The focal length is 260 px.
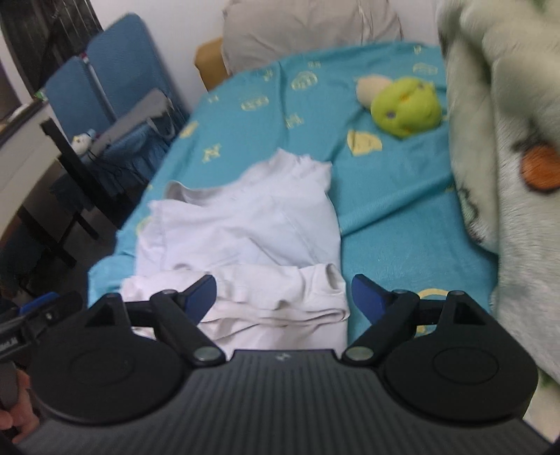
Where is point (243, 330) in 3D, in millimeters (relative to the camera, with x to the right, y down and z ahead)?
(-39, 106, 227)

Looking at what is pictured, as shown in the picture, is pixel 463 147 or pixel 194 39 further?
pixel 194 39

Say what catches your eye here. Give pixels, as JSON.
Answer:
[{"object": "fluffy green blanket", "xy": [506, 123]}]

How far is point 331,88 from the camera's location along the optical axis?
586 millimetres

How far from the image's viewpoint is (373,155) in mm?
381

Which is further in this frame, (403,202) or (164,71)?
(164,71)

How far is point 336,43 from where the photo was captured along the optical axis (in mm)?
743

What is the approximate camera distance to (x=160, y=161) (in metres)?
0.95

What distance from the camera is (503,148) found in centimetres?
15.8

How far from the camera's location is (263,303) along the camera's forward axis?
22.3 centimetres

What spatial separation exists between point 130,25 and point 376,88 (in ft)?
3.95

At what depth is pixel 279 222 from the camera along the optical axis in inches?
11.17

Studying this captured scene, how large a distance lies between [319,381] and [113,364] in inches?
1.94

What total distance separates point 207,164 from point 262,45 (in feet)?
1.99

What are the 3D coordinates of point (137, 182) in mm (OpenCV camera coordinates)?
(-654, -159, 1021)

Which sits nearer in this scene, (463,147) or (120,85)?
(463,147)

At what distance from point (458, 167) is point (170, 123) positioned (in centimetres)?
103.5

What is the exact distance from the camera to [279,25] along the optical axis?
29.72 inches
